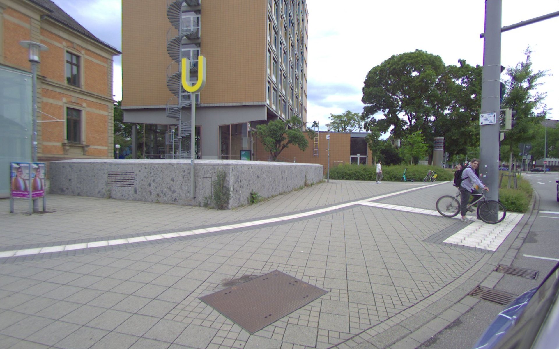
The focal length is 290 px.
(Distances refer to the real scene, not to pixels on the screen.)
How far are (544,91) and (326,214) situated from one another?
12.9 metres

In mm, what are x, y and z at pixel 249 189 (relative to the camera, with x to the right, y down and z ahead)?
(-890, 610, 9775)

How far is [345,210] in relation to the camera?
8.76 meters

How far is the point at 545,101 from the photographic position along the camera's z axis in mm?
14539

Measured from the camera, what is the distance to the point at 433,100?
158ft

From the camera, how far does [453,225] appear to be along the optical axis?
24.4ft

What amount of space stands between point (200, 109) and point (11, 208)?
2637 cm

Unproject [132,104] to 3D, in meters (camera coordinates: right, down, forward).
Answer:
(-17.02, -7.65, 34.42)

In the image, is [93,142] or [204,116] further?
[204,116]

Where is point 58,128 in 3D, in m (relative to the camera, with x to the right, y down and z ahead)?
(-15.78, -2.98, 20.96)

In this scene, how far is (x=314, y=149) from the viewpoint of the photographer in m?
34.4

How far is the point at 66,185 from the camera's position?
10968 mm

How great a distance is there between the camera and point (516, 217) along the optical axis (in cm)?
886

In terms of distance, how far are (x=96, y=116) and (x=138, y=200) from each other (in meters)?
18.7

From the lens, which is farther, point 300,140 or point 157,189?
point 300,140

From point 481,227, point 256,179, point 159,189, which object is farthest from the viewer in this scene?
point 256,179

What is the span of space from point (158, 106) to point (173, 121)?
233 cm

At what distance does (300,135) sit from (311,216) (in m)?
21.8

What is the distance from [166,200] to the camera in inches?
368

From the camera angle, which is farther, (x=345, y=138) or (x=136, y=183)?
(x=345, y=138)

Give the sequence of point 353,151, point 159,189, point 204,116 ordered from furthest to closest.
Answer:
point 353,151, point 204,116, point 159,189

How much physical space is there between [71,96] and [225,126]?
19.7m

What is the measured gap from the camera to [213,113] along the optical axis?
1288 inches
